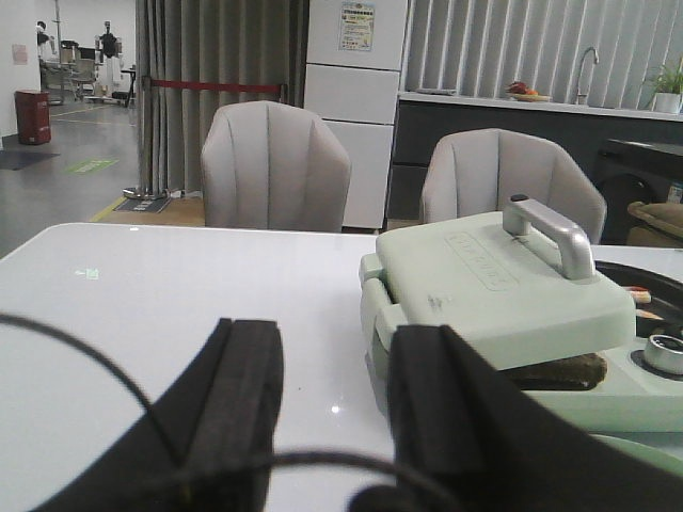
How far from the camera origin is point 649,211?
1806mm

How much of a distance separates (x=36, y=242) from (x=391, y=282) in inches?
22.13

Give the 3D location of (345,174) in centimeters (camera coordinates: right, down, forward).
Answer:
(0.9, -18.9, 170.4)

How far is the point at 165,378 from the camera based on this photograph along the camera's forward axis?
1.553 ft

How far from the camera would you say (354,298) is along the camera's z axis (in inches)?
26.45

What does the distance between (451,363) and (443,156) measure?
1.340m

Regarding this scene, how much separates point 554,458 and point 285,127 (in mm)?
1748

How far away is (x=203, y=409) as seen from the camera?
7.9 cm

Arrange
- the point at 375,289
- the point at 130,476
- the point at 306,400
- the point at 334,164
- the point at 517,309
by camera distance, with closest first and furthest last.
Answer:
the point at 130,476 < the point at 517,309 < the point at 306,400 < the point at 375,289 < the point at 334,164

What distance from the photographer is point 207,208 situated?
63.84 inches

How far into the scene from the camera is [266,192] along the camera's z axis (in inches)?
69.56

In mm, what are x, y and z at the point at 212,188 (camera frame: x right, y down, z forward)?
(-394, -134, 1596)

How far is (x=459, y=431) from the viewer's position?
82 mm

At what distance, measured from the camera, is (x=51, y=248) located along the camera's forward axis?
2.484 feet

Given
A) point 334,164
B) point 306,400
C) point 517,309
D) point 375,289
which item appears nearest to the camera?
point 517,309

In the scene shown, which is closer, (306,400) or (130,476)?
(130,476)

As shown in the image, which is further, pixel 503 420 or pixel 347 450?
pixel 347 450

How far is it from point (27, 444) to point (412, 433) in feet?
1.305

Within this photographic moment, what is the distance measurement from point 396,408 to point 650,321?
1.579 ft

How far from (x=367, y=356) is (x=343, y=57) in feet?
9.557

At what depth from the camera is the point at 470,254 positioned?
0.502 meters

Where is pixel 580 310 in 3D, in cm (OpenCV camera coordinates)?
(17.3, 5.7, 38.4)

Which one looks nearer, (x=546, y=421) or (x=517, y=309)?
(x=546, y=421)
